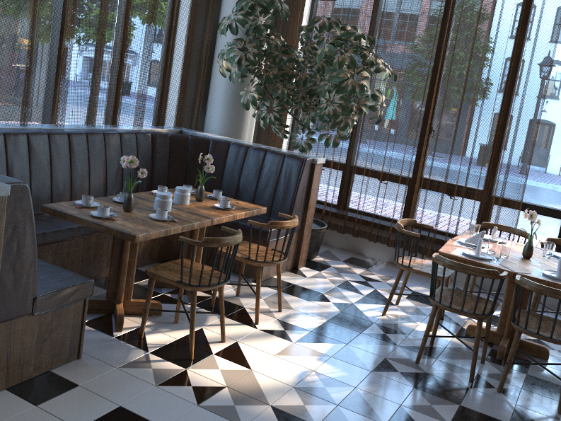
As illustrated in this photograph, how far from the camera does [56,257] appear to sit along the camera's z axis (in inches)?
187

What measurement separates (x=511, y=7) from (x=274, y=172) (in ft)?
9.59

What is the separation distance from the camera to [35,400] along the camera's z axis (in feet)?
11.0

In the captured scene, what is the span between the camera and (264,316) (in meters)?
5.04

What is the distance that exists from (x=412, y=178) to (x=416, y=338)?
2.57 metres

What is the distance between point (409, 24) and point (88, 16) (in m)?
3.36

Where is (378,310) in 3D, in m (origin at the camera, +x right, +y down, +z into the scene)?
(0.87, 0.88, 5.62)

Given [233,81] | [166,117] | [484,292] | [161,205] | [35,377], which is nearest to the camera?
[35,377]

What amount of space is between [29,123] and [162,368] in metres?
2.57

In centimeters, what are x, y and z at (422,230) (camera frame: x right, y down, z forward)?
(157, 21, 697)

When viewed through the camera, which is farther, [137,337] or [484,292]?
[484,292]

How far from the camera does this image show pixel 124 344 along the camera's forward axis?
416 centimetres

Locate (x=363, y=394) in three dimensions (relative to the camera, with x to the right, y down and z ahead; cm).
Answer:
(52, 115, 404)

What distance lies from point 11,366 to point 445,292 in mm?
3050

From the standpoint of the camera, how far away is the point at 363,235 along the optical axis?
729cm

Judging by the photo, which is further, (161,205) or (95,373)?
(161,205)

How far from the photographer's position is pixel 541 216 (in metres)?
6.72

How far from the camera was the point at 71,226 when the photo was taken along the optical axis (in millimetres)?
4804

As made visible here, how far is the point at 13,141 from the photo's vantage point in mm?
4764

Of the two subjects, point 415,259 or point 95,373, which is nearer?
point 95,373

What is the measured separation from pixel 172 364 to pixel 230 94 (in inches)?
152

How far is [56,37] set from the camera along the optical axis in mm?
5211

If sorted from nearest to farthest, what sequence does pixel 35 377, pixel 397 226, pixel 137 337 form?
pixel 35 377
pixel 137 337
pixel 397 226
